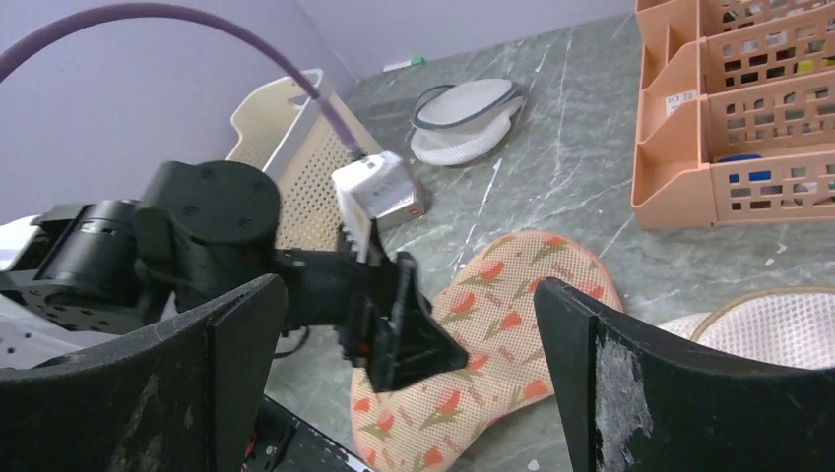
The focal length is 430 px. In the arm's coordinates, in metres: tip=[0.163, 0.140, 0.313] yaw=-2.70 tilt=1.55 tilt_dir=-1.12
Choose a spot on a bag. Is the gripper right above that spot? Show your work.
Bag: pixel (513, 315)
Spot straight below the gripper: (617, 452)
Error right in the picture ≈ -0.057 m
Error up in the picture ≈ 0.123 m
Picture right, in the arm's axes = (cos(yaw), sin(yaw)) = (cos(-2.70), sin(-2.70)) = (-0.904, -0.427)
Picture up, in the arm's axes = (-sin(yaw), cos(yaw)) = (0.427, -0.904)
Move = error right × picture right + error up × picture up = -0.057 × (-0.904, -0.427) + 0.123 × (0.427, -0.904) = (0.104, -0.087) m
Goal = tip + move = (0.163, 0.140) + (0.104, -0.087) = (0.267, 0.053) m
Length of the move = √(0.104² + (-0.087)²) = 0.136 m
Lined up (within 0.02 m)? 0.136 ≥ 0.02, so no
